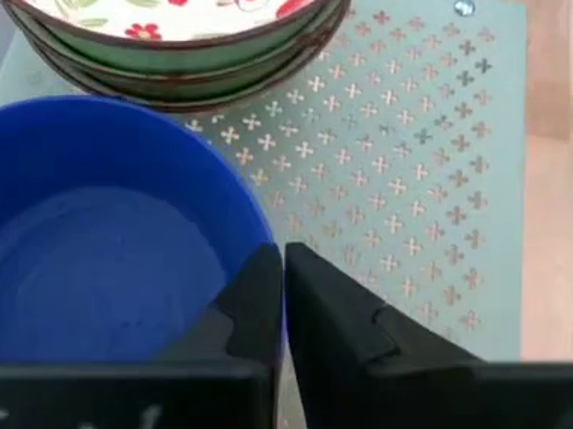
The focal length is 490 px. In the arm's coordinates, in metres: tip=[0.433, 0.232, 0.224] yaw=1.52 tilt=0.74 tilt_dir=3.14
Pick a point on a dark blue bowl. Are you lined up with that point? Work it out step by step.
Dark blue bowl: pixel (55, 284)
Going straight down, the gripper lands at: (276, 315)
Error right in the picture ≈ -0.075 m
Error up in the picture ≈ 0.007 m
Picture right, in the arm's axes = (cos(yaw), sin(yaw)) = (cos(1.52), sin(1.52)) = (0.051, 0.999)
Picture up, in the arm's axes = (-sin(yaw), cos(yaw)) = (-0.999, 0.051)
Move = error right · picture right + error up · picture up = -0.075 · (0.051, 0.999) + 0.007 · (-0.999, 0.051) = (-0.011, -0.075) m
Target = tip + move = (0.433, 0.232) + (-0.011, -0.075) = (0.422, 0.157) m
Length of the move = √((-0.011)² + (-0.075)²) = 0.076 m
Lined up (within 0.02 m)? 0.076 ≥ 0.02, so no
